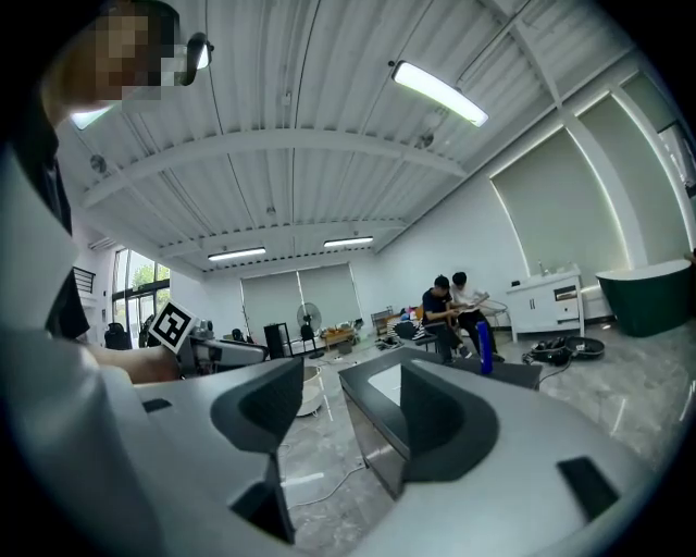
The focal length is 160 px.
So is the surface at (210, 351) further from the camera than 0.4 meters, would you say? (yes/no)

no

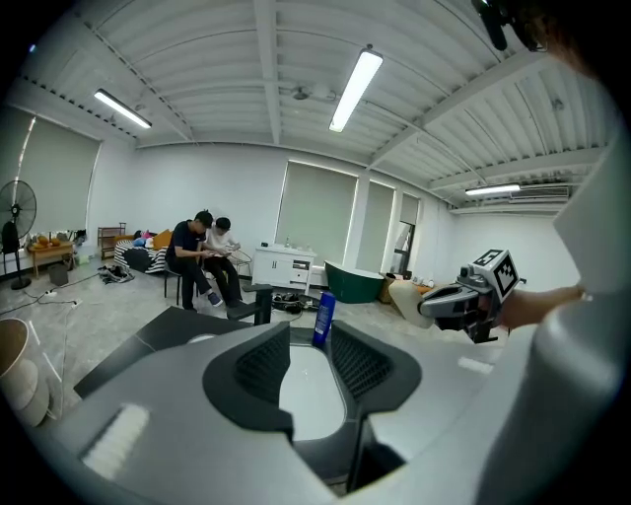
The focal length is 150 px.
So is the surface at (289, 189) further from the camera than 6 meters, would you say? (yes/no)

no

